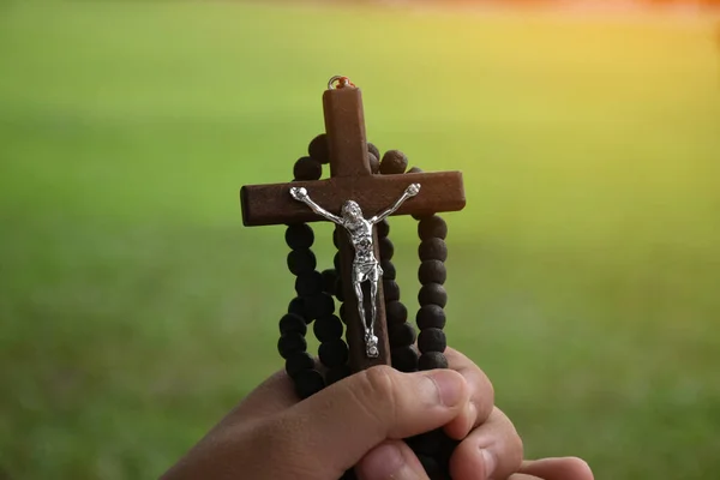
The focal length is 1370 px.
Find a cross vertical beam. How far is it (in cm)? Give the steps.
Pixel: (352, 168)
Edge pixels: (342, 89), (366, 367)
Span in the image = sqrt((366 - 342)**2 + (367 - 89)**2) = 279 px
Actual span ~ 8.3 cm
Depth = focal length * actual span / span in the image = 1370 * 8.3 / 279 = 40.8 cm
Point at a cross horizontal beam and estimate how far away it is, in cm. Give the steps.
Pixel: (351, 189)
Edge pixels: (243, 205), (463, 189)
Span in the image = sqrt((463 - 243)**2 + (205 - 189)**2) = 221 px
Actual span ~ 6.6 cm
Depth = focal length * actual span / span in the image = 1370 * 6.6 / 221 = 40.9 cm
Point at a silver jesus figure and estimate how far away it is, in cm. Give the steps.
Pixel: (361, 252)
Edge pixels: (351, 201), (378, 354)
Span in the image = sqrt((378 - 351)**2 + (354 - 201)**2) = 155 px
Actual span ~ 4.6 cm
Depth = focal length * actual span / span in the image = 1370 * 4.6 / 155 = 40.7 cm
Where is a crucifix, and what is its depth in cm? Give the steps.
Pixel: (353, 219)
Edge pixels: (343, 77), (363, 367)
Span in the image = sqrt((363 - 343)**2 + (367 - 77)**2) = 291 px
Actual span ~ 8.7 cm
Depth = focal length * actual span / span in the image = 1370 * 8.7 / 291 = 41.0 cm
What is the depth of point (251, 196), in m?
0.401
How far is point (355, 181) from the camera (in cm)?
41.1
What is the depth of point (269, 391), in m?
0.416
